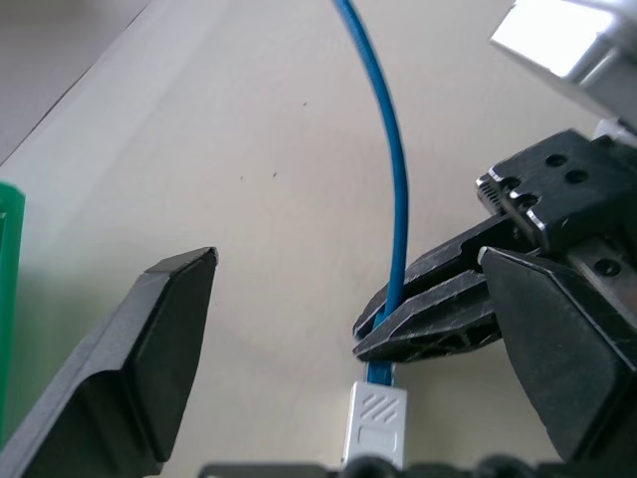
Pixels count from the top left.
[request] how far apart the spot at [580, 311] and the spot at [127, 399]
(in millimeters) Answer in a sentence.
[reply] They're about 79 millimeters apart.
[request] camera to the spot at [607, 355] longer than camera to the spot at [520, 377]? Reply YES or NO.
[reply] NO
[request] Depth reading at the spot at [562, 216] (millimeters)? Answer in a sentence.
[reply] The camera is 110 millimeters from the spot at [562, 216].
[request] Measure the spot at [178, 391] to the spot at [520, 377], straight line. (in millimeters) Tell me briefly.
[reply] Roughly 74 millimeters in a straight line.
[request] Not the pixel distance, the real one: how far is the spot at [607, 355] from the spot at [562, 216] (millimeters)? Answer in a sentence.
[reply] I'd say 57 millimeters.
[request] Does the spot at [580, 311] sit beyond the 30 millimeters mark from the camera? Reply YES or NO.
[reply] YES
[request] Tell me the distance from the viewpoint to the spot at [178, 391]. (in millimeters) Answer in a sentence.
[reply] That's 76 millimeters.
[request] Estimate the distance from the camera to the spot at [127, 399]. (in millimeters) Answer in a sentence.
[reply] Its depth is about 61 millimeters.
